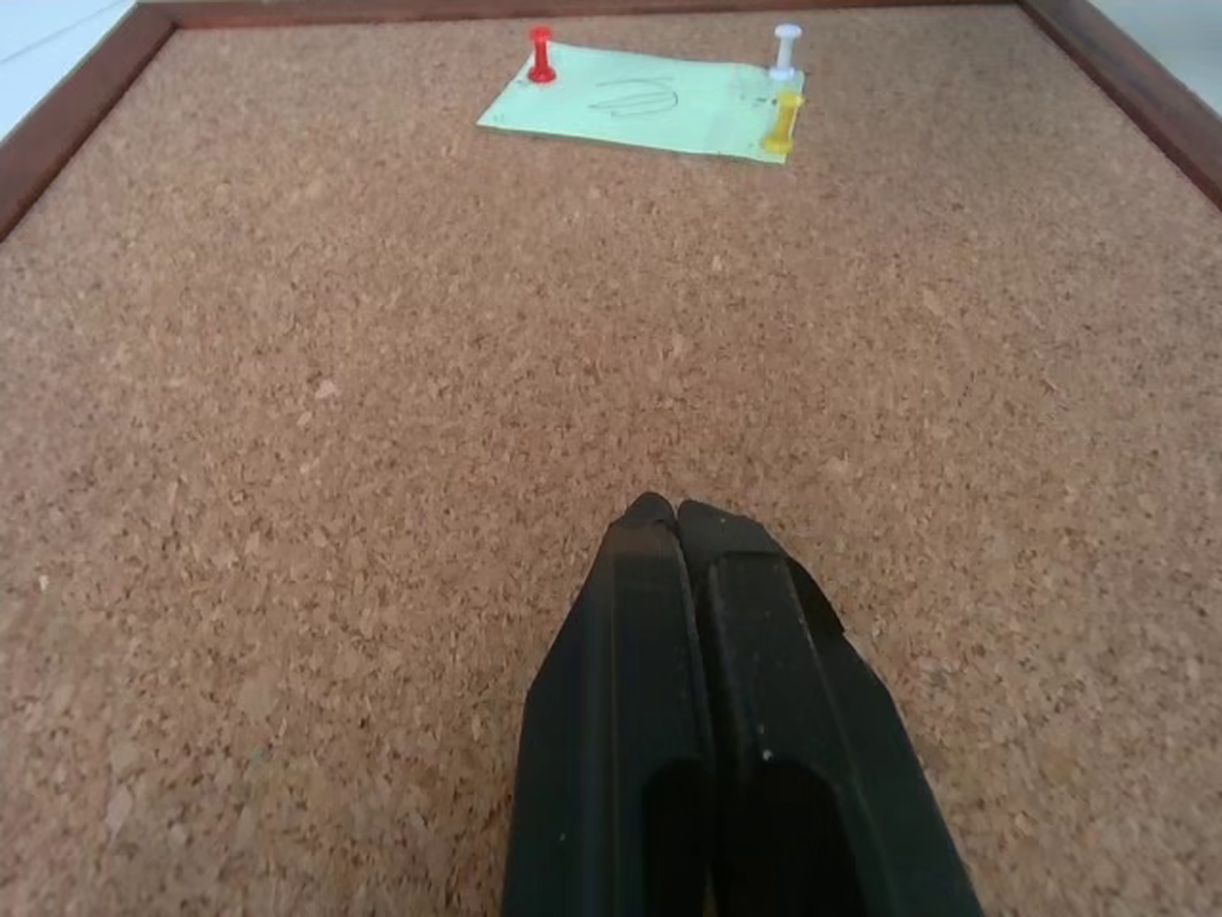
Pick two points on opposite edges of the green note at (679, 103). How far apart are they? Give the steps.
Physical span ≈ 7.0 cm
Edges: (511, 84), (776, 115)
Span in pixels = √((776 - 511)² + (115 - 84)²) = 267 px
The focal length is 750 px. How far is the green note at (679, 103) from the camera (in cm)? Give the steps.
Depth = focal length · physical span / span in pixels = 750 · 7.0 / 267 = 19.7 cm
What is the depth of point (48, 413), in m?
0.125
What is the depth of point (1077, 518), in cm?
10.8
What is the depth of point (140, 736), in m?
0.091
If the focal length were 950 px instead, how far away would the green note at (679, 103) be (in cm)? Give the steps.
Depth = focal length · physical span / span in pixels = 950 · 7.0 / 267 = 24.9 cm
